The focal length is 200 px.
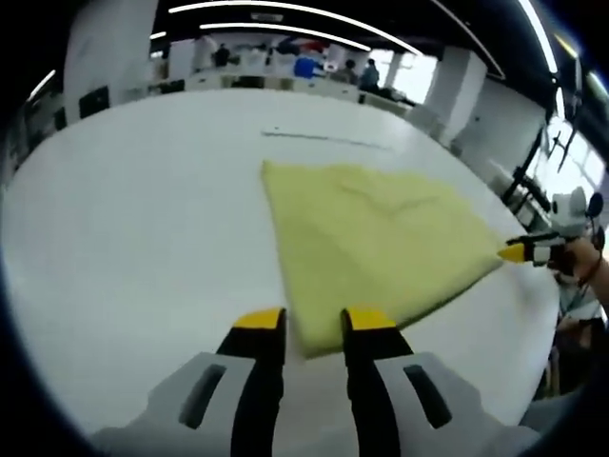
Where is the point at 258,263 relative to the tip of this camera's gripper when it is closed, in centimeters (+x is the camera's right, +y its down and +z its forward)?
(-3.8, -2.1, 2.3)

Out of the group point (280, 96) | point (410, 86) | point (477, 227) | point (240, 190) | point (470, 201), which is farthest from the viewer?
point (410, 86)

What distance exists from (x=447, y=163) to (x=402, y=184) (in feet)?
1.27

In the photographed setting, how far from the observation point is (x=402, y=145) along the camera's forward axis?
1.598 ft

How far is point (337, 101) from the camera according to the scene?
784 mm

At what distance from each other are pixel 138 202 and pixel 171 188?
0.04 m

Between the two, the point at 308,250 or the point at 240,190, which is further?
the point at 240,190

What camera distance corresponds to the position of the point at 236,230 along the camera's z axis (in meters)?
0.17

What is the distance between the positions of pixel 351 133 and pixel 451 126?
13.159 feet

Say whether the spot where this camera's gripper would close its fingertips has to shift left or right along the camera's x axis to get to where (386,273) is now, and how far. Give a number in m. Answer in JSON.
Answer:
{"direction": "right", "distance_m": 0.064}

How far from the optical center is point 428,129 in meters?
2.03

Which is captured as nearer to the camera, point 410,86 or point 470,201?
point 470,201

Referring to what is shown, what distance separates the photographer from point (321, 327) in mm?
117

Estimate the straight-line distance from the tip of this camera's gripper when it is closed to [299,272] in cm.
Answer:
2.7

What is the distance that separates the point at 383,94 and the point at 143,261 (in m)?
2.87

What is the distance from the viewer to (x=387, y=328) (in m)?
0.08

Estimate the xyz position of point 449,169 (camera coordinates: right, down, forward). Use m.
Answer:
(0.392, -0.152, 0.462)

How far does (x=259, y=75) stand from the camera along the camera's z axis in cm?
166.7

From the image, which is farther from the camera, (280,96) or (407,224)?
(280,96)

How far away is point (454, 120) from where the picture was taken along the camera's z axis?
9.268 ft

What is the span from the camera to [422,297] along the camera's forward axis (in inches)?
5.52

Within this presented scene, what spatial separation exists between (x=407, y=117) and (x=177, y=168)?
2.50 meters

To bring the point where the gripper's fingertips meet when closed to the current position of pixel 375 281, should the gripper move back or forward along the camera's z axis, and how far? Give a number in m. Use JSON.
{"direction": "forward", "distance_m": 0.022}

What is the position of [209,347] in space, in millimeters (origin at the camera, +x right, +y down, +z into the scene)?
(-62, 75, 94)

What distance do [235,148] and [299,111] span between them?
30.2cm

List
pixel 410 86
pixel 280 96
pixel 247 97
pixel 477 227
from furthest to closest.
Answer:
pixel 410 86, pixel 280 96, pixel 247 97, pixel 477 227

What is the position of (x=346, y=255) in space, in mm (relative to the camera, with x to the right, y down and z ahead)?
(29, 26, 163)
